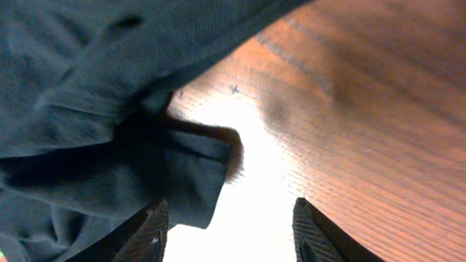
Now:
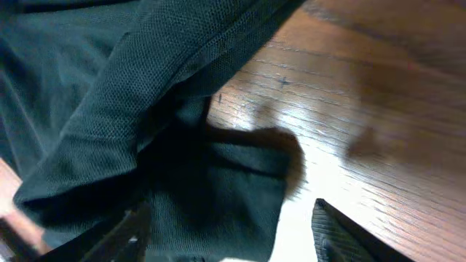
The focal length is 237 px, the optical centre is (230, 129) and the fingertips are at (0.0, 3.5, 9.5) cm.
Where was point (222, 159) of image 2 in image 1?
[177, 143]
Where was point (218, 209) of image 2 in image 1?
[171, 184]
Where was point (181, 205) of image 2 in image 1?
[140, 177]
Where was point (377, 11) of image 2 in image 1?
[304, 53]
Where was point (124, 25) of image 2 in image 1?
[103, 16]
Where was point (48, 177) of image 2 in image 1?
[29, 139]
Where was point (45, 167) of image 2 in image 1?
[25, 130]
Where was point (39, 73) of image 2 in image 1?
out of view
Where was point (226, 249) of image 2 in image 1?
[175, 216]
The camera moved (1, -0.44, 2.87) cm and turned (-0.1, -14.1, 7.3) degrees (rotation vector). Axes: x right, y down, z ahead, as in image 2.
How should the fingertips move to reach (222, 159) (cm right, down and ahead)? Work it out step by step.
Same point in image 1: (177, 143)
Lens distortion: small
Corrected for the turn = (177, 143) rotated by (0.1, 14.1, -7.3) degrees = (238, 145)
Disparity in x = 238 - 222 = 16 px
Pixels from centre = 238 - 230 = 8 px
Depth = (focal length * move right - pixels from centre * move ahead) / disparity = (237 * 1 - 8 * 2.87) / 16 = (237 - 22.96) / 16 = 214.04 / 16 = 13.4 cm
Right of the camera = (x - centre x) * depth / focal length = (222 - 230) * 13.4 / 237 = -0.5 cm
Down from the camera = (y - centre y) * depth / focal length = (159 - 129) * 13.4 / 237 = 1.7 cm
From the fingertips = (right, down, depth) - fingertips = (-0.5, 1.7, 13.4) - (0.0, 3.5, 9.5) = (-0.5, -1.8, 3.9) cm
Would closing now pinch that exact spot? no
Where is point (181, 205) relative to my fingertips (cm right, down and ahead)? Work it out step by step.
Same point in image 1: (140, 177)
Lens distortion: small
Corrected for the turn = (140, 177) rotated by (0.1, 14.1, -7.3) degrees = (208, 181)
Disparity in x = 208 - 181 = 27 px
Pixels from centre = 208 - 230 = -22 px
Depth = (focal length * move right - pixels from centre * move ahead) / disparity = (237 * 1 - (-22) * 2.87) / 27 = (237 - (-63.14)) / 27 = 300.14 / 27 = 11.1 cm
Right of the camera = (x - centre x) * depth / focal length = (181 - 230) * 11.1 / 237 = -2.3 cm
Down from the camera = (y - centre y) * depth / focal length = (205 - 129) * 11.1 / 237 = 3.6 cm
From the fingertips = (right, down, depth) - fingertips = (-2.3, 3.6, 11.1) - (0.0, 3.5, 9.5) = (-2.3, 0.1, 1.6) cm
Would closing now pinch that exact spot? maybe
